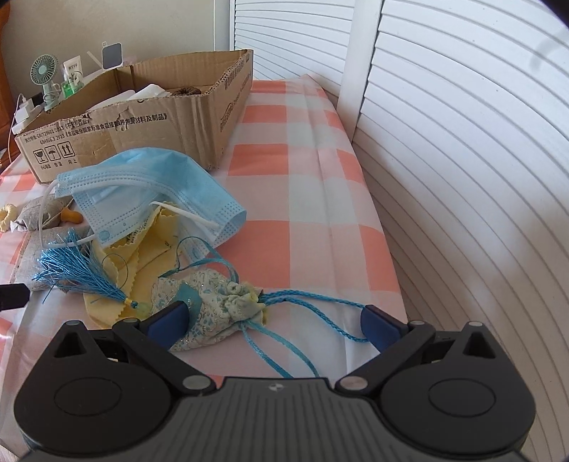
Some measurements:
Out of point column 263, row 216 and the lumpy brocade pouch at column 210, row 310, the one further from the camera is point column 263, row 216.
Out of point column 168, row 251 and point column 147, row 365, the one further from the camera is point column 168, row 251.
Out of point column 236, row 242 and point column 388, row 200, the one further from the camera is point column 388, row 200.
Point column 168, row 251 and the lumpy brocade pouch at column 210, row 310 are 0.067 m apart.
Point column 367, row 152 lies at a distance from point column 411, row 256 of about 0.158 m.
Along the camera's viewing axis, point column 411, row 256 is 0.333 m out.
